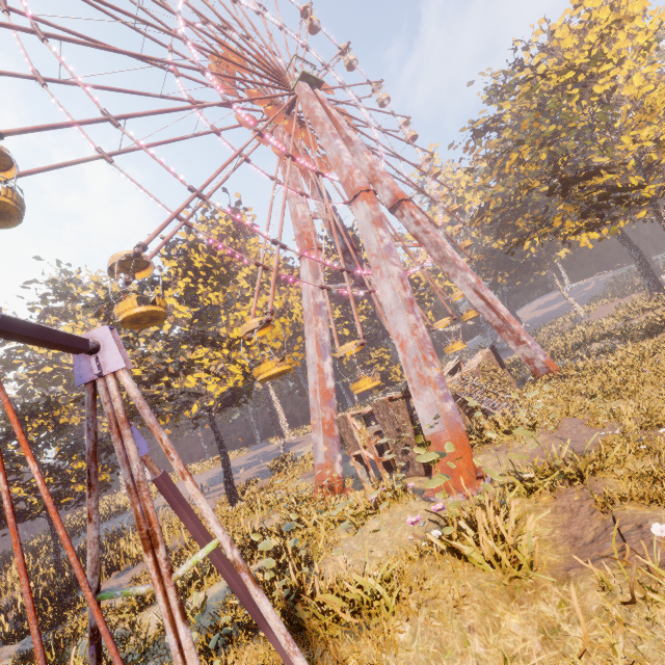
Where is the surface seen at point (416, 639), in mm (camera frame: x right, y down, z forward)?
(1431, 5252, 5688)

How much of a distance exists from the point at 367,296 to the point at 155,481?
25.5 m

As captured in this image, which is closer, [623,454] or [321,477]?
[623,454]

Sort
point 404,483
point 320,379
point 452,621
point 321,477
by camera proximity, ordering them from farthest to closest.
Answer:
point 320,379 → point 321,477 → point 404,483 → point 452,621

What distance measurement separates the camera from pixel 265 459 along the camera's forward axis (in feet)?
128

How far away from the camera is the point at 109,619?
13328mm

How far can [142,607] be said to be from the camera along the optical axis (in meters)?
13.0

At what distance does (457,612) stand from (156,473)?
19.5 feet

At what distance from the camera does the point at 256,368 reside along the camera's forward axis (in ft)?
46.5

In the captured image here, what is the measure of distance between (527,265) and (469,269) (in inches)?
1447

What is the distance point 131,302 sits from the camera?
11.7 m

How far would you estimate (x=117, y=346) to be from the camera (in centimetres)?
297

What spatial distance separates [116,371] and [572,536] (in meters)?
9.75

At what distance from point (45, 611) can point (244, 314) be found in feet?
63.1

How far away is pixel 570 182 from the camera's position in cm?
1742

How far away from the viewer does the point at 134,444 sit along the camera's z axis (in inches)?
108

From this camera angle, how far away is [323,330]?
71.1 feet

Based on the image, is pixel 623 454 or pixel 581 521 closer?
pixel 581 521

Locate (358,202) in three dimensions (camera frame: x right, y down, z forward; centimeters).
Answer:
(157, -772, 1969)

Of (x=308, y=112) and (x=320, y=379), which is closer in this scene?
(x=320, y=379)

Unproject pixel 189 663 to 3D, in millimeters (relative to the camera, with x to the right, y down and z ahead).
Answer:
(-1026, 2376, 2387)

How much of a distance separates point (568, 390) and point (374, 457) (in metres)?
12.0

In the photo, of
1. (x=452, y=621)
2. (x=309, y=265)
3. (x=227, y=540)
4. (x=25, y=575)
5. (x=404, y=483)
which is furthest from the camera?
(x=309, y=265)
